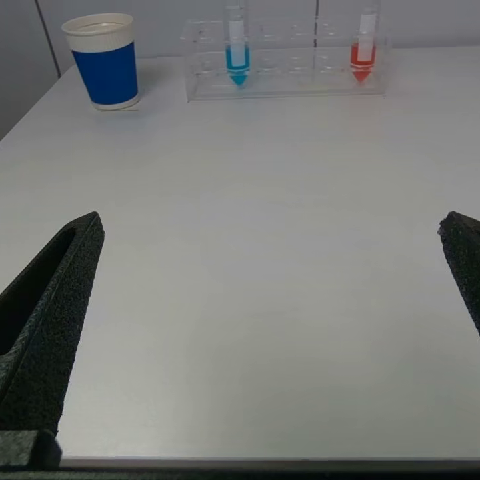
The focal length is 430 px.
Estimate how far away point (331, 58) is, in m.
0.504
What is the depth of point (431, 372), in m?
0.232
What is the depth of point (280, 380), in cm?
23.3
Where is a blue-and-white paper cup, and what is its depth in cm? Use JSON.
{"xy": [99, 32], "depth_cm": 45.2}
